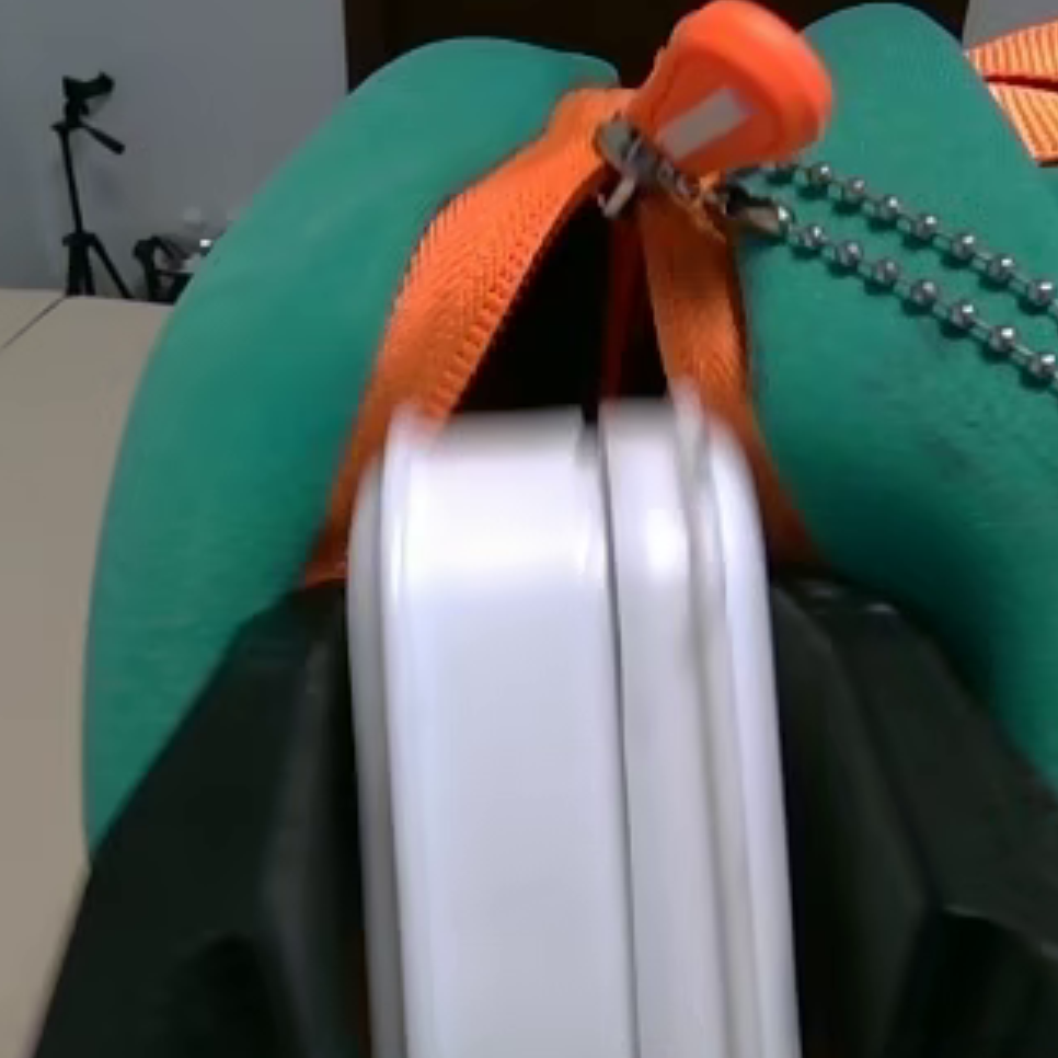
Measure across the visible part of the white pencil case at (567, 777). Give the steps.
Real span ≈ 3.0 cm
Opposite edges: (361, 792), (780, 763)
Span in the image = √((780 − 361)² + (792 − 763)²) = 420 px
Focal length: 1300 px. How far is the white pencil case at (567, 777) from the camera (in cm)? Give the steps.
Depth = focal length × real span ÷ span in the image = 1300 × 3.0 ÷ 420 = 9.3 cm
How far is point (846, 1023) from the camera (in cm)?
8.3
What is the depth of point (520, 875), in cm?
9.1
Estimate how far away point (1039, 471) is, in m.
0.102
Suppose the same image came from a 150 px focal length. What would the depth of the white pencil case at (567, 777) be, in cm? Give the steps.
Depth = focal length × real span ÷ span in the image = 150 × 3.0 ÷ 420 = 1.1 cm
